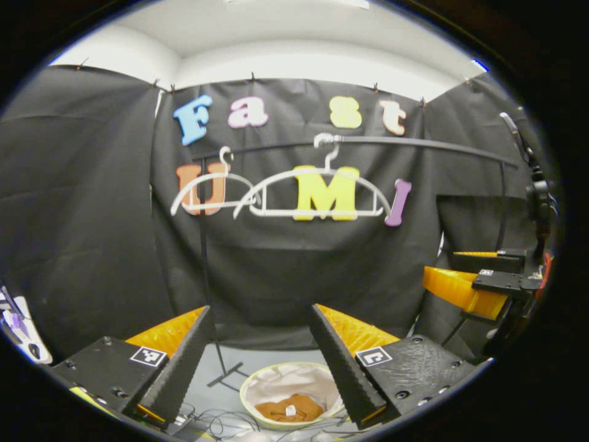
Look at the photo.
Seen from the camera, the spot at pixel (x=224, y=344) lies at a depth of 877 mm.
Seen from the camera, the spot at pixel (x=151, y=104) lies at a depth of 726 mm.
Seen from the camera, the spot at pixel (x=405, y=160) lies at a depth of 824 mm.
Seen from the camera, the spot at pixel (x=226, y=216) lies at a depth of 814 mm.
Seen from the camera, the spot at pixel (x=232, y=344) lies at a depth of 878 mm.
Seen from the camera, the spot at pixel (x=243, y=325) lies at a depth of 874 mm.
